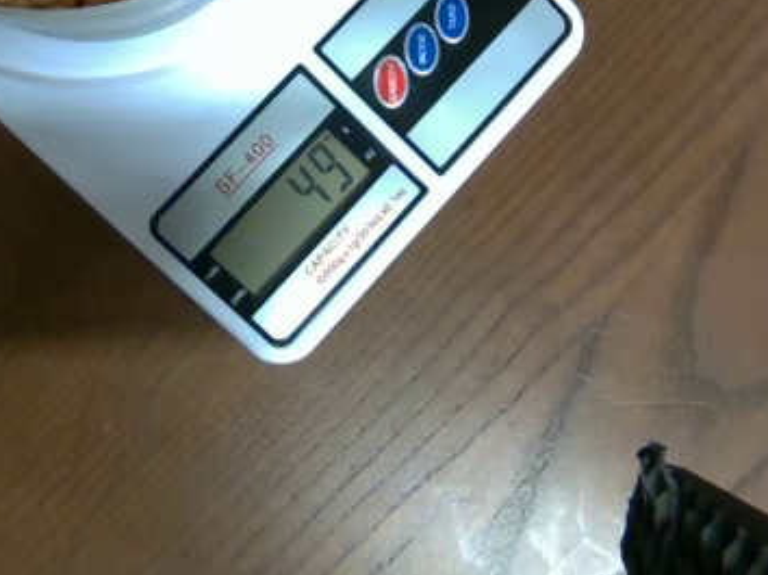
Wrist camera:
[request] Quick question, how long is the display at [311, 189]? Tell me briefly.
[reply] around 5.1 cm
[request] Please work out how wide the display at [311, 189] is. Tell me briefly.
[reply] 1.8 cm, roughly.
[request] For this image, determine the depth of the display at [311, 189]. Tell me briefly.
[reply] That's 21.3 cm.
